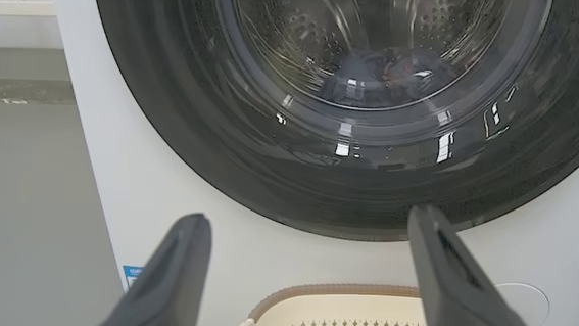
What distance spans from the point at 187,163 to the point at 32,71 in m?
0.959

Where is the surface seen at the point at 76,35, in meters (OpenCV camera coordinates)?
(-0.196, -0.117, 0.466)

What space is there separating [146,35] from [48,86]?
0.931m

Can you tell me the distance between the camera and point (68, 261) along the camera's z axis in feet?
2.676

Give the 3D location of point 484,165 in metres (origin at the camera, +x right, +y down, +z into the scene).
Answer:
(0.179, 0.003, 0.449)

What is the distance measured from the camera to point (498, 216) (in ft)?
1.558

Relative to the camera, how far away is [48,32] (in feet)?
4.247

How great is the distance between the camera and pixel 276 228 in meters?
0.559

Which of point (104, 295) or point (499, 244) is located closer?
point (499, 244)

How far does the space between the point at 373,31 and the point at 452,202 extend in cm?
18.1

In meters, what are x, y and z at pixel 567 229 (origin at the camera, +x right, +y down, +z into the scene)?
(0.299, 0.073, 0.523)

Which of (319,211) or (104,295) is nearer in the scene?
(319,211)

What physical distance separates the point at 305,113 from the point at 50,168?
75.1 centimetres

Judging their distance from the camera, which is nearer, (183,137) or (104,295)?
(183,137)

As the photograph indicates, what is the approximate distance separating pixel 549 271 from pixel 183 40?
0.468 metres

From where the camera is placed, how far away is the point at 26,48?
1.352 metres

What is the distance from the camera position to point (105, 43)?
1.534 ft

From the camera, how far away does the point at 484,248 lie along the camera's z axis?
0.544 meters

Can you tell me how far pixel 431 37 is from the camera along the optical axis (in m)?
0.455

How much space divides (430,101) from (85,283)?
584mm

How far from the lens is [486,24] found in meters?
0.437
